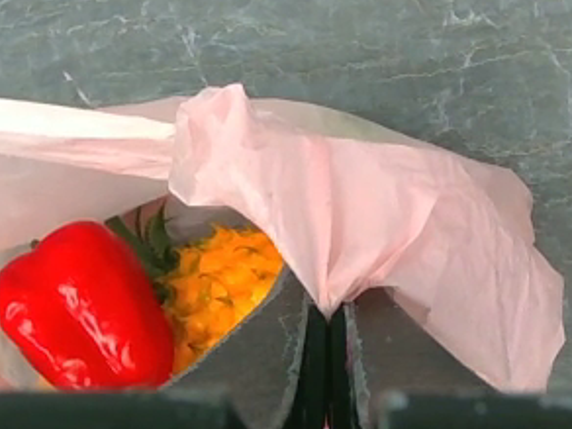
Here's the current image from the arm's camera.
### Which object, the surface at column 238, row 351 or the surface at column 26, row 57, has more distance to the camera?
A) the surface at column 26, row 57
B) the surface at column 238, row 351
A) the surface at column 26, row 57

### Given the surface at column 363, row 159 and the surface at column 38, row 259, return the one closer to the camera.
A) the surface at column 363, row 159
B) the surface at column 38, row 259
A) the surface at column 363, row 159

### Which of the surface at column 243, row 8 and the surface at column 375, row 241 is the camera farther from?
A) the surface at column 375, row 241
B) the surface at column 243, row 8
B) the surface at column 243, row 8

